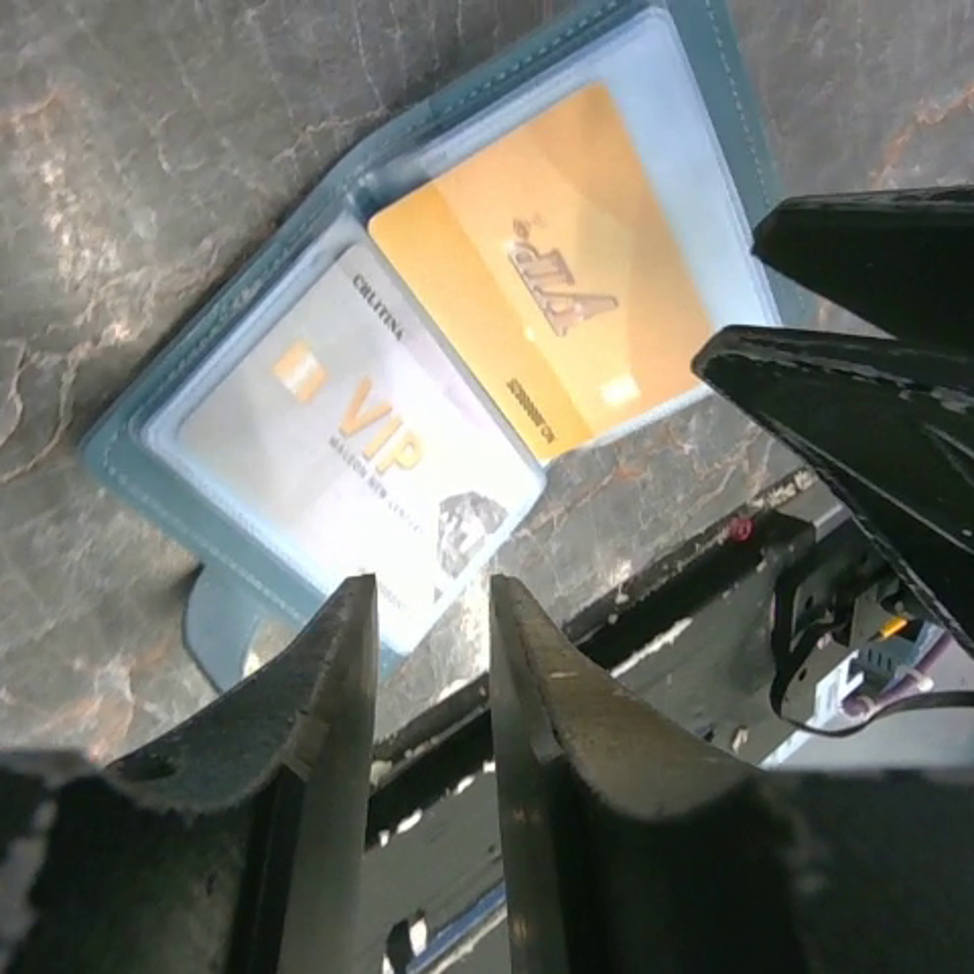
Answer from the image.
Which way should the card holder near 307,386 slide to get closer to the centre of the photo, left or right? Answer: right
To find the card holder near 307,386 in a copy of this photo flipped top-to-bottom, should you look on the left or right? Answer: left
